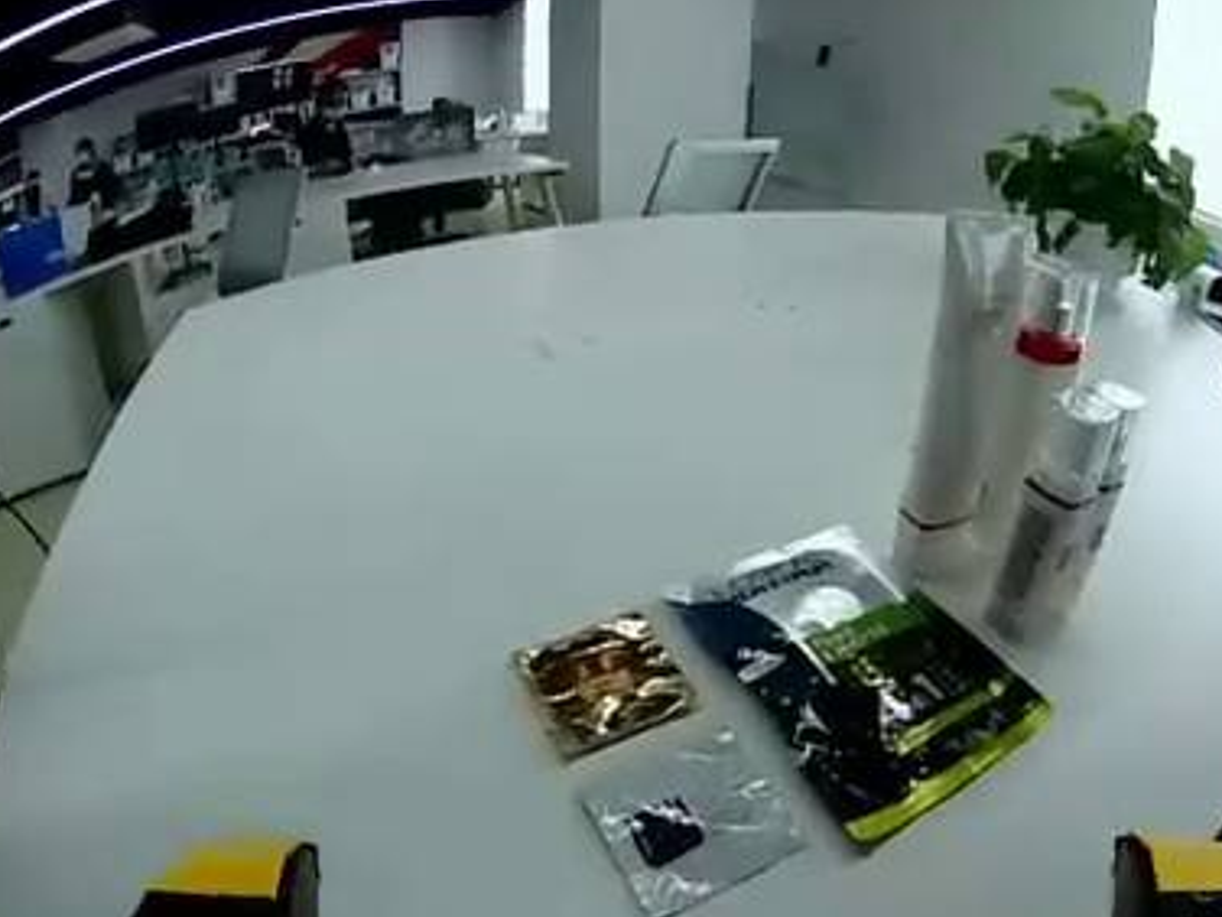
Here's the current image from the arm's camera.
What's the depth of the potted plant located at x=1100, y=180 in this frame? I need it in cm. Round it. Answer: 80
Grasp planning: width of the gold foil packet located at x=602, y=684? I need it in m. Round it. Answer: 0.06
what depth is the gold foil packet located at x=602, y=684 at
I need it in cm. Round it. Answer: 29
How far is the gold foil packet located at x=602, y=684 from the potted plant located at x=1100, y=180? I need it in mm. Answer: 1016
